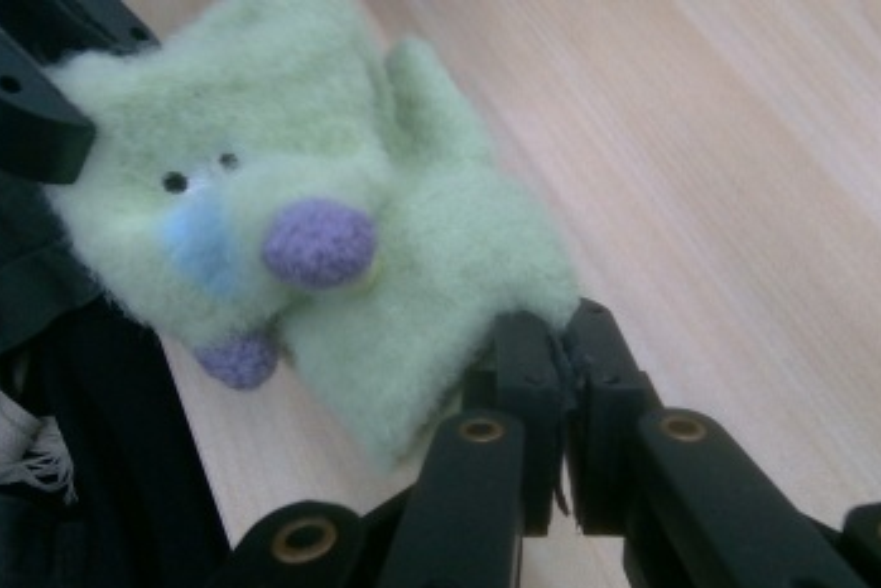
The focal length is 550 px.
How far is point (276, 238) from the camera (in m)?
0.093
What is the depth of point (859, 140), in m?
0.166
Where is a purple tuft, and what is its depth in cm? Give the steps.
Position in the image: (321, 235)
Endpoints: (266, 243), (374, 243)
Size in pixels = 374 - 266 = 108 px
True size ≈ 1.8 cm
Depth = focal length * true size / size in pixels = 550 * 1.8 / 108 = 9.2 cm
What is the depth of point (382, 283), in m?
0.098
